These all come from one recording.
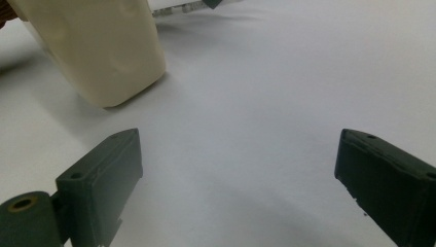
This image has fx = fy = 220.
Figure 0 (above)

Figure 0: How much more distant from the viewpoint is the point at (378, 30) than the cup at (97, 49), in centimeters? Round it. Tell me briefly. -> About 8cm.
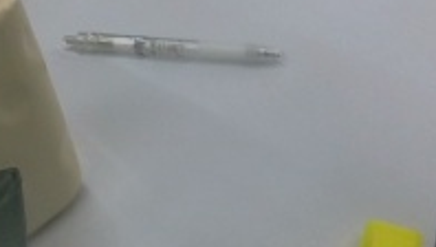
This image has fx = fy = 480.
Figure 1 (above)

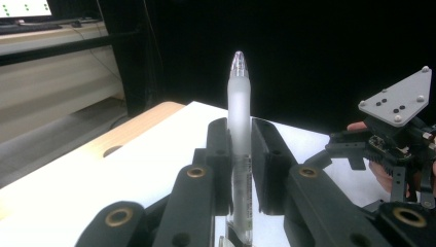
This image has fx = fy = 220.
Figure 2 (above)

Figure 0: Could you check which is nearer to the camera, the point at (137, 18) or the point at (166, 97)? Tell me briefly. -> The point at (137, 18) is the nearer one.
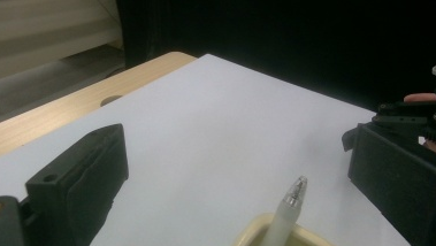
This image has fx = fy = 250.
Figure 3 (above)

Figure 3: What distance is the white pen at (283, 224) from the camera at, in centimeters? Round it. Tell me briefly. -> Roughly 14cm.
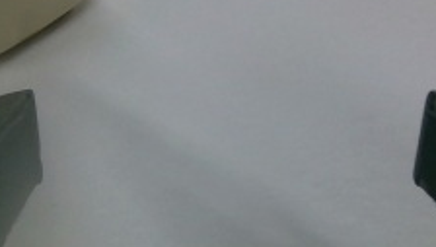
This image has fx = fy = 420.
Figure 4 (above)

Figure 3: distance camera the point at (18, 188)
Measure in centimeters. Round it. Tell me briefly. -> About 26cm.
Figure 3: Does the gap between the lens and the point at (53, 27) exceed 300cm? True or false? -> false
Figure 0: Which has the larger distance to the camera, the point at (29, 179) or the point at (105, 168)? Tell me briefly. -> The point at (29, 179) is farther.
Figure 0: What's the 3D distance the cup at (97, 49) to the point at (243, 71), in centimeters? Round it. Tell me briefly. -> It's about 13cm.
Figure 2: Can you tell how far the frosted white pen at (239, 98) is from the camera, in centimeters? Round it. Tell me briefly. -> That's 9cm.
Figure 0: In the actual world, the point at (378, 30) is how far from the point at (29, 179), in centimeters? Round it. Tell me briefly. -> Straight line: 36cm.
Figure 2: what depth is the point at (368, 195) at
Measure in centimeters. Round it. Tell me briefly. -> I'd estimate 34cm.
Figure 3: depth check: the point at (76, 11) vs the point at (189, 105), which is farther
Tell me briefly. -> The point at (76, 11), it's more distant.
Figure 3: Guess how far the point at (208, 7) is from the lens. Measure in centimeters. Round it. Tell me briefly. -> That's 106cm.
